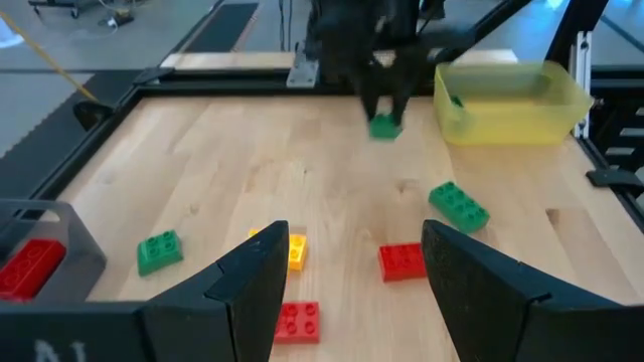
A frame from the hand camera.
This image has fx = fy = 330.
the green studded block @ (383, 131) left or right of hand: right
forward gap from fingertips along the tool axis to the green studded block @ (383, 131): 28 centimetres
